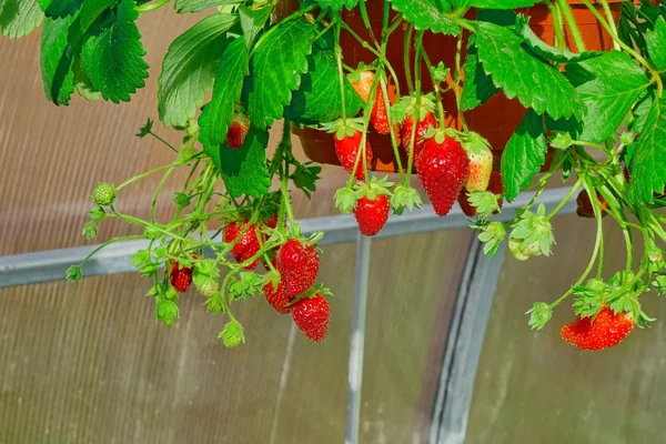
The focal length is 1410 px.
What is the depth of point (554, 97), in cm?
65.7
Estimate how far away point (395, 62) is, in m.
0.771
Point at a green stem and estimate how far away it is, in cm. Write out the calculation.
Location: (340, 70)
Endpoints: (336, 17), (345, 124)
Span in pixels = √((345 − 336)² + (124 − 17)²) = 107 px
Actual span ≈ 5.6 cm
Distance = focal length × actual span / span in pixels = 1410 × 5.6 / 107 = 73.8 cm
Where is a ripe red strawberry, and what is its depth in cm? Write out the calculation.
Location: (443, 172)
Endpoints: (442, 214), (445, 137)
Span in pixels = √((445 − 442)² + (214 − 137)²) = 77 px
Actual span ≈ 4.0 cm
Distance = focal length × actual span / span in pixels = 1410 × 4.0 / 77 = 73.2 cm
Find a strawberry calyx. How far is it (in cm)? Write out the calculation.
Location: (532, 235)
Endpoints: (520, 260), (545, 207)
Span in pixels = √((545 − 520)² + (260 − 207)²) = 59 px
Actual span ≈ 3.1 cm
Distance = focal length × actual span / span in pixels = 1410 × 3.1 / 59 = 74.1 cm
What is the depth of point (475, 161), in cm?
73.5
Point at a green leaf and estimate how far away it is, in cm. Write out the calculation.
Location: (191, 68)
Endpoints: (164, 125), (219, 13)
Span in pixels = √((219 − 164)² + (125 − 13)²) = 125 px
Actual span ≈ 6.6 cm
Distance = focal length × actual span / span in pixels = 1410 × 6.6 / 125 = 74.4 cm
